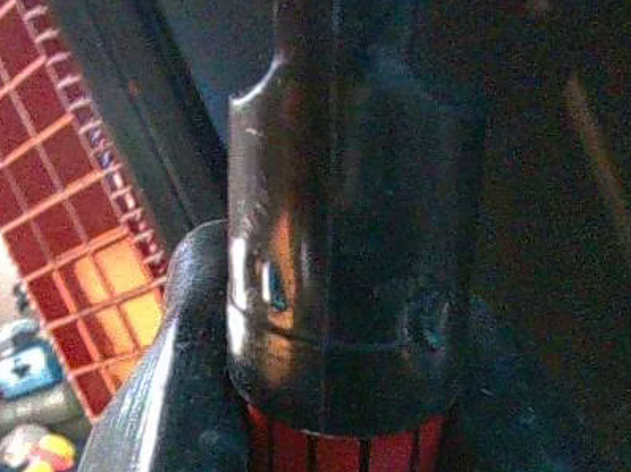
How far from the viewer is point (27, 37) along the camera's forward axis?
471mm

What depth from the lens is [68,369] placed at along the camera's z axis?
1.893 feet

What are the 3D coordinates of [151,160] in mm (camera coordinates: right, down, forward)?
(-127, -58, 500)

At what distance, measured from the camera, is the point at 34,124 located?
1.626 feet

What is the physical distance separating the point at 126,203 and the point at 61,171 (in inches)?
2.30

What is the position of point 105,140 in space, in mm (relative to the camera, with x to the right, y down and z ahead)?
(-160, -73, 488)

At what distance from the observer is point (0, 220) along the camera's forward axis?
1.766ft

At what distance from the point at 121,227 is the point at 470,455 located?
477 mm

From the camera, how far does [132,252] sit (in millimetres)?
511

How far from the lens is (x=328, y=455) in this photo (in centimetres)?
6.0

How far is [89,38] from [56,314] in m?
0.238

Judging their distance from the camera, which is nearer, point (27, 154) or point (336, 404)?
point (336, 404)

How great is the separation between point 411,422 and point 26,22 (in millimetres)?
488

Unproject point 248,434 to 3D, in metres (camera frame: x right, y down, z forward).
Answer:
(-0.006, 0.019, 0.062)

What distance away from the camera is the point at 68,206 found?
1.680 feet

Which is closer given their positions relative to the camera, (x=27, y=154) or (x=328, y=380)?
(x=328, y=380)

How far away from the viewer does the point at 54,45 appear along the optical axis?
470 mm

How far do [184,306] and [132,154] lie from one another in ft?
1.459

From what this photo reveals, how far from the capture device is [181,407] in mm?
59

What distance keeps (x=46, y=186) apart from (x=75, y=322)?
123 millimetres
